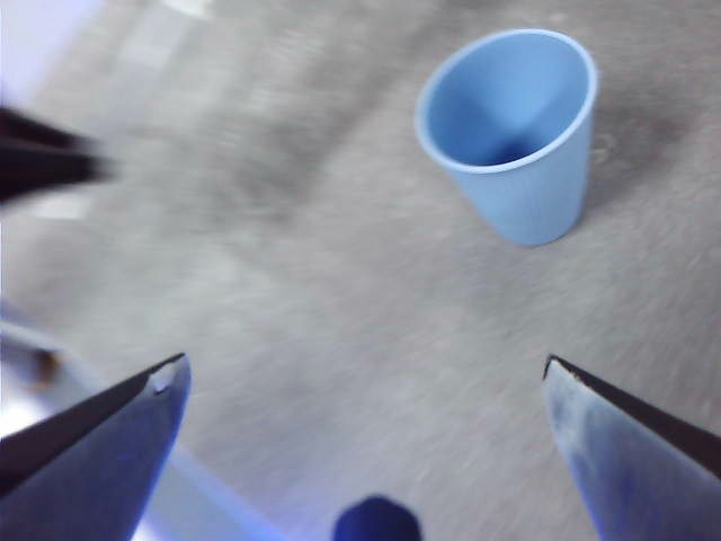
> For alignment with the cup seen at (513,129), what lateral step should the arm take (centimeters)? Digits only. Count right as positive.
8.3
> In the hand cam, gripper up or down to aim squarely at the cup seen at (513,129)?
up
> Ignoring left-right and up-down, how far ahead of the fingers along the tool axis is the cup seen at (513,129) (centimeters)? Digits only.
18.8
